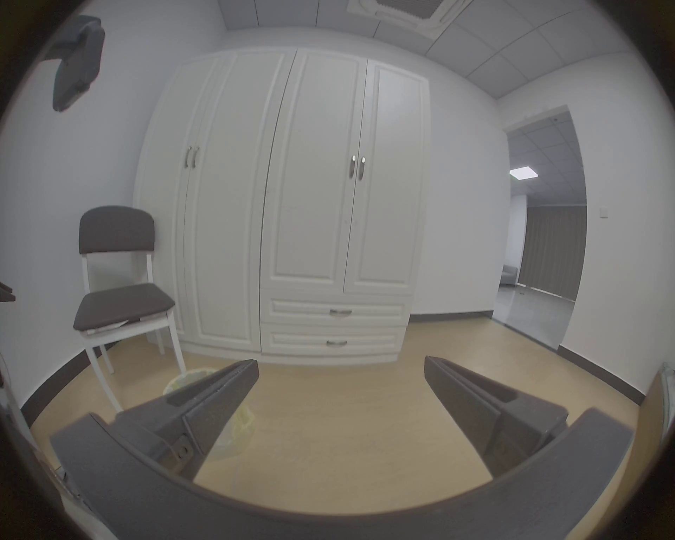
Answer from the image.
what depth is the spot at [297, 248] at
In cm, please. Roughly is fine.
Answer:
81 centimeters
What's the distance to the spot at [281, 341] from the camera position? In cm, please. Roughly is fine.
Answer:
89 centimeters
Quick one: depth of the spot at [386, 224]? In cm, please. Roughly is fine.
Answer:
85 centimeters
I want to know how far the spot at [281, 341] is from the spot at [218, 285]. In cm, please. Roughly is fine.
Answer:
42 centimeters
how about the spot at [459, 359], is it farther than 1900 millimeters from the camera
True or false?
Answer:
False
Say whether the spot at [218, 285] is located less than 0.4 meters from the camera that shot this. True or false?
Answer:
False
